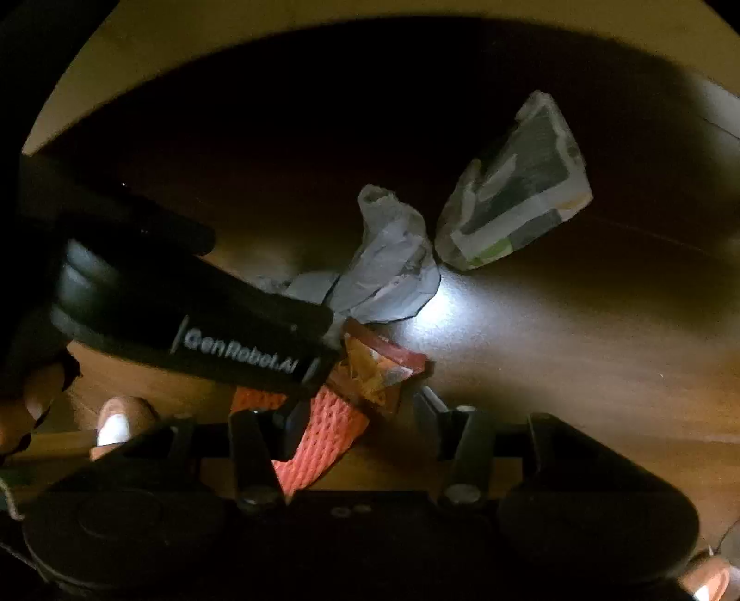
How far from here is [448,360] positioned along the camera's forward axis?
0.234 metres

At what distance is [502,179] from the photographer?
190 millimetres

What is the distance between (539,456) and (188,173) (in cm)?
37.9

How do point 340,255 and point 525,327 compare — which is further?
point 340,255

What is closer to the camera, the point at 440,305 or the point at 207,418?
the point at 440,305

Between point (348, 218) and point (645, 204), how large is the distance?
0.244 metres

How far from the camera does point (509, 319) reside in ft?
0.737

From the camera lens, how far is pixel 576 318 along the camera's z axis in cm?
21.1

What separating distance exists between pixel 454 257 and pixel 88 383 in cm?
46.4

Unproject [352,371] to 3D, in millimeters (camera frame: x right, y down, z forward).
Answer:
(-8, 38, 226)

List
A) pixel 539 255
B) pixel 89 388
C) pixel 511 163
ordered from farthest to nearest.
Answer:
pixel 89 388
pixel 539 255
pixel 511 163

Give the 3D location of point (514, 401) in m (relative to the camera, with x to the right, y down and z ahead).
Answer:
(0.105, 0.061, 0.221)

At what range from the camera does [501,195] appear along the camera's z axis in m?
0.195

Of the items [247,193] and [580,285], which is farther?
[247,193]

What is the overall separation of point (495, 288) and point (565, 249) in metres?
0.061

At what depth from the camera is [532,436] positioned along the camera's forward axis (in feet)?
0.253

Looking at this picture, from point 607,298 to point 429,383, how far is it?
0.481 ft

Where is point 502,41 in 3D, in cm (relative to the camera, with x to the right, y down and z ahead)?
(12.8, -25.4, 22.6)

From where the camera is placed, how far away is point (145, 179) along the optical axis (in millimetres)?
332

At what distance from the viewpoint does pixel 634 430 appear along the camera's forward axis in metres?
0.192

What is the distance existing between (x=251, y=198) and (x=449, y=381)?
22.5 centimetres

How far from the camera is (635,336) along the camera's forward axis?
19.7cm

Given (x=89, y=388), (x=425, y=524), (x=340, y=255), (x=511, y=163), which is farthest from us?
(x=89, y=388)
